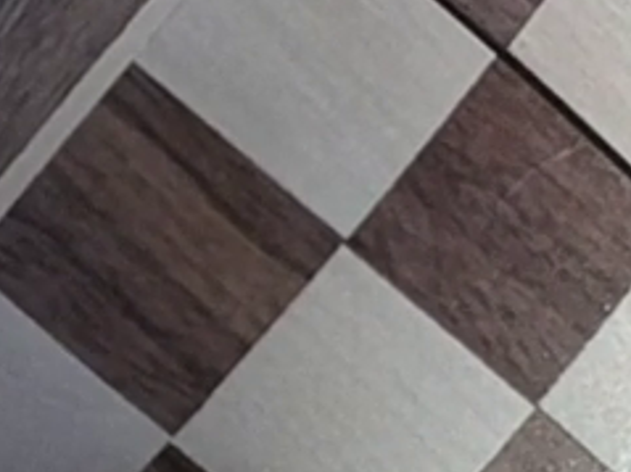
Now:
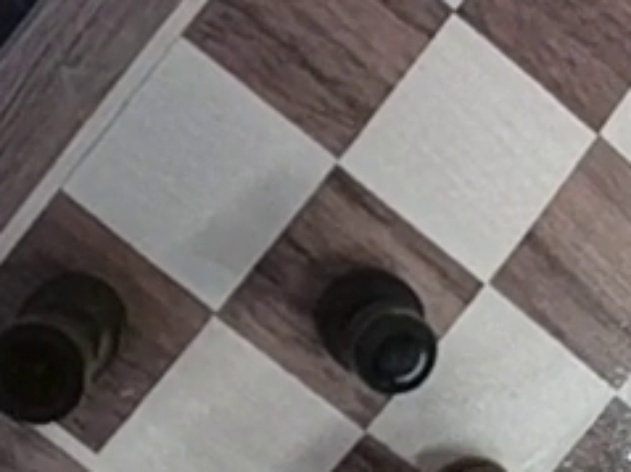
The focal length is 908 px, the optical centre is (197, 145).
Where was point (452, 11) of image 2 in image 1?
[342, 242]
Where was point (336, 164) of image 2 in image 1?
[169, 443]
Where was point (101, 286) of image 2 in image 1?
out of view
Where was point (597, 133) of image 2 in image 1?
[536, 404]
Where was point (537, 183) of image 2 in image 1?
[445, 470]
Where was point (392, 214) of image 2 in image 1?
out of view
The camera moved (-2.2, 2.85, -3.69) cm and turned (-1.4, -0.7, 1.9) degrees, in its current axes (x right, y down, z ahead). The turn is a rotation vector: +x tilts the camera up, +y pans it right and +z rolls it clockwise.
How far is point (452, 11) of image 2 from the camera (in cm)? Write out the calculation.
Match in image 1: (342, 242)
Lens distortion: too large to triangulate
Depth by eye ≈ 13.6 cm
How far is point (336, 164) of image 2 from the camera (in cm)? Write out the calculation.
Match in image 1: (169, 443)
Lens distortion: too large to triangulate
Depth by eye ≈ 13.7 cm
